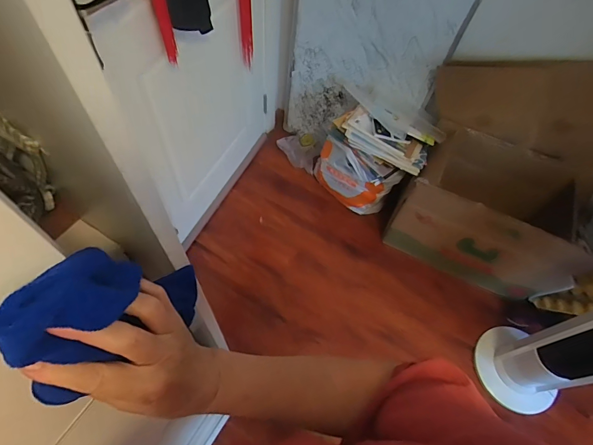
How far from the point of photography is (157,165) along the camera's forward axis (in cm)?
113.6

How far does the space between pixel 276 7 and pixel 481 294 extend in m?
1.45

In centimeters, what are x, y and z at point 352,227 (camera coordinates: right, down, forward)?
(26.4, 2.5, 170.1)

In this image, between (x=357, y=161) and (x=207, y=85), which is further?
(x=357, y=161)

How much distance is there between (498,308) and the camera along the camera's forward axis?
59.66 inches

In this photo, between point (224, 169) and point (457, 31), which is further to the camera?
point (224, 169)

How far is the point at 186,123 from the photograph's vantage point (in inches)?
46.79

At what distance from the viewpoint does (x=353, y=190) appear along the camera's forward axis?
1.57m

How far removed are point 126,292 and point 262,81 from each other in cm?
150.9

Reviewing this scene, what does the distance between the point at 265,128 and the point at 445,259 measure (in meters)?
1.06

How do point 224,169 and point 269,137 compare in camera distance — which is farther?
point 269,137

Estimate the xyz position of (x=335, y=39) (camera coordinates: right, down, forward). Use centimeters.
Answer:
(15.3, -71.7, 140.8)

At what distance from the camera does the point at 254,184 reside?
5.843ft

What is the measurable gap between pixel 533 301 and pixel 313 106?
1251 millimetres

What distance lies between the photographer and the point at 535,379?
1227mm

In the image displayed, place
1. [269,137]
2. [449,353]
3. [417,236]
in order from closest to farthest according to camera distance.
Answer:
[449,353], [417,236], [269,137]

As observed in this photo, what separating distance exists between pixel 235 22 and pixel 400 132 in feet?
2.25

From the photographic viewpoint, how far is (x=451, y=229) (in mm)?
1363

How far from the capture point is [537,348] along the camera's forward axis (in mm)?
1165

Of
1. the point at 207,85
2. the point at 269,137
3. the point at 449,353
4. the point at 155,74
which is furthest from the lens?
the point at 269,137

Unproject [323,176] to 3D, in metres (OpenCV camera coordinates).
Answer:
(0.123, -0.209, 1.625)

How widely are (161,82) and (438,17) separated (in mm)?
915

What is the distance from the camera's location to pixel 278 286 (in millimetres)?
1519
